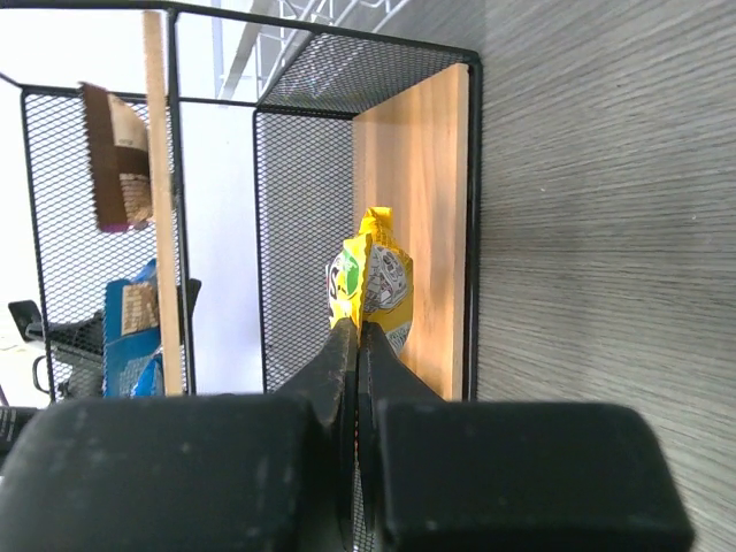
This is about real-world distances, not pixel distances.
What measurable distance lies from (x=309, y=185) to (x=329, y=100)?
22.1 cm

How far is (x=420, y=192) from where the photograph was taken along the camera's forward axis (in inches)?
11.15

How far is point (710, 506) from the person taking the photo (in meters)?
0.150

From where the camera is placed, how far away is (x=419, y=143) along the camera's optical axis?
0.280m

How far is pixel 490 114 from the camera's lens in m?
0.241

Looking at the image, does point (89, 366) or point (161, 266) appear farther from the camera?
point (89, 366)

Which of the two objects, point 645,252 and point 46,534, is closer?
point 46,534

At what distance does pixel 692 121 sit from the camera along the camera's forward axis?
0.148 meters

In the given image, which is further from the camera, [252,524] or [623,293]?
[623,293]

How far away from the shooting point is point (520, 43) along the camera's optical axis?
0.712 feet

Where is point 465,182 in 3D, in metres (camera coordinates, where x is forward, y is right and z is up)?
(0.250, 0.053, 0.052)

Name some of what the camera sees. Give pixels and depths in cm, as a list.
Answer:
- shelf (416, 220): 28.8 cm
- yellow bag (374, 282): 15.1 cm

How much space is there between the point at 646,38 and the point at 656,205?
6.0cm

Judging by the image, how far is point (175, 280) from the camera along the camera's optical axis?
0.650 ft

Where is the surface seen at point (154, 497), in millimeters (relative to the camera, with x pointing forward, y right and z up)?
(30, -15, -15)

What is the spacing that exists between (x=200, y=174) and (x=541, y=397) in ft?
2.438

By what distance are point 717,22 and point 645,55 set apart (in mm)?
23

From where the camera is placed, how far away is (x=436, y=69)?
0.853ft
